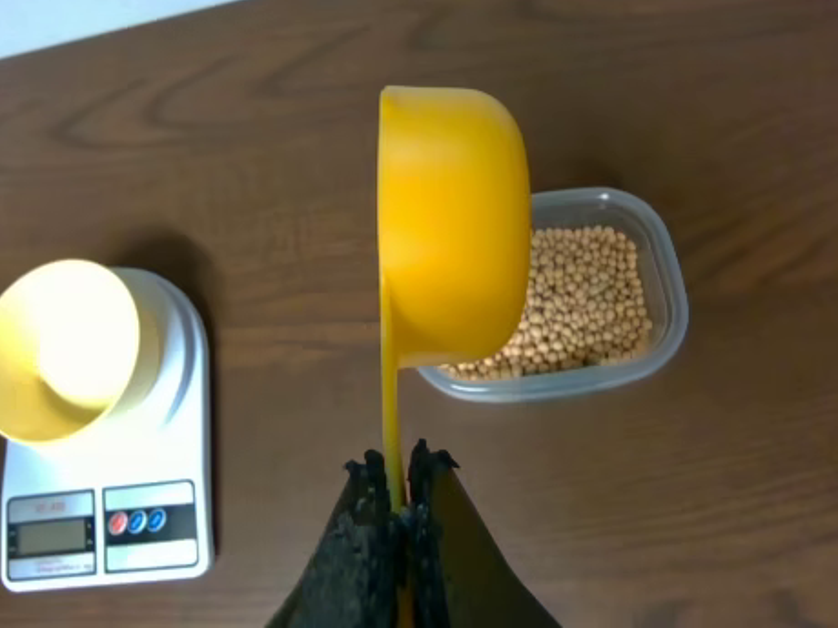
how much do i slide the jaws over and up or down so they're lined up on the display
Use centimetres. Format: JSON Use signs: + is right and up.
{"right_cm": -22.9, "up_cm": -24.5}
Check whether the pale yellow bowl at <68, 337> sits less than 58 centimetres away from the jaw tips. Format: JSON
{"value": true}
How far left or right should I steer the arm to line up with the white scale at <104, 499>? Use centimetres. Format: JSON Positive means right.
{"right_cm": -19.2}
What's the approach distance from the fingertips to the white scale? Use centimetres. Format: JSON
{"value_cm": 23.4}
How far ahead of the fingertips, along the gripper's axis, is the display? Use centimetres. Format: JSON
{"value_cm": 22.4}
